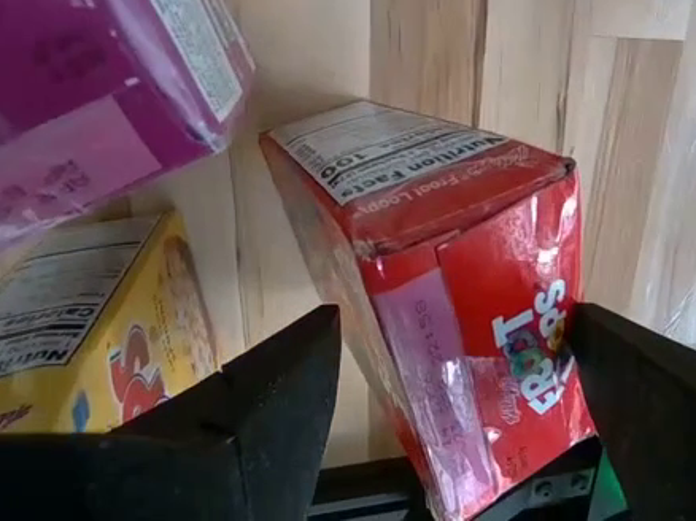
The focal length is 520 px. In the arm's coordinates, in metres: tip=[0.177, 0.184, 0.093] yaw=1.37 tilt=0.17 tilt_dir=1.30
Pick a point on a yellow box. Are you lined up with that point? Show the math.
Yellow box: at (54, 331)
Where the gripper would land: (462, 322)
Gap right in the picture ≈ -0.090 m
Gap up in the picture ≈ -0.006 m
Picture right, in the arm's axes = (cos(yaw), sin(yaw)) = (cos(1.37), sin(1.37)) = (0.199, 0.980)
Picture up, in the arm's axes = (-sin(yaw), cos(yaw)) = (-0.980, 0.199)
Move = gap right × picture right + gap up × picture up = -0.090 × (0.199, 0.980) + (-0.006) × (-0.980, 0.199) = (-0.012, -0.089) m
Goal = tip + move = (0.177, 0.184) + (-0.012, -0.089) = (0.165, 0.095) m
Distance to move = √((-0.012)² + (-0.089)²) = 0.090 m
Lined up (within 0.02 m)? 0.090 ≥ 0.02, so no
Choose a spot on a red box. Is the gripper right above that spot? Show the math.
Red box: at (450, 251)
Where the gripper would land: (462, 322)
Gap right in the picture ≈ -0.007 m
Gap up in the picture ≈ 0.023 m
Picture right, in the arm's axes = (cos(yaw), sin(yaw)) = (cos(1.37), sin(1.37)) = (0.199, 0.980)
Picture up, in the arm's axes = (-sin(yaw), cos(yaw)) = (-0.980, 0.199)
Move = gap right × picture right + gap up × picture up = -0.007 × (0.199, 0.980) + 0.023 × (-0.980, 0.199) = (-0.024, -0.002) m
Goal = tip + move = (0.177, 0.184) + (-0.024, -0.002) = (0.153, 0.182) m
Distance to move = √((-0.024)² + (-0.002)²) = 0.024 m
Lined up (within 0.02 m)? 0.024 ≥ 0.02, so no
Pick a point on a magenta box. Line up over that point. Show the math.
Magenta box: at (38, 59)
Where the gripper would land: (462, 322)
Gap right in the picture ≈ -0.061 m
Gap up in the picture ≈ 0.054 m
Picture right, in the arm's axes = (cos(yaw), sin(yaw)) = (cos(1.37), sin(1.37)) = (0.199, 0.980)
Picture up, in the arm's axes = (-sin(yaw), cos(yaw)) = (-0.980, 0.199)
Move = gap right × picture right + gap up × picture up = -0.061 × (0.199, 0.980) + 0.054 × (-0.980, 0.199) = (-0.065, -0.049) m
Goal = tip + move = (0.177, 0.184) + (-0.065, -0.049) = (0.112, 0.135) m
Distance to move = √((-0.065)² + (-0.049)²) = 0.081 m
Lined up already (within 0.02 m)? 0.081 ≥ 0.02, so no
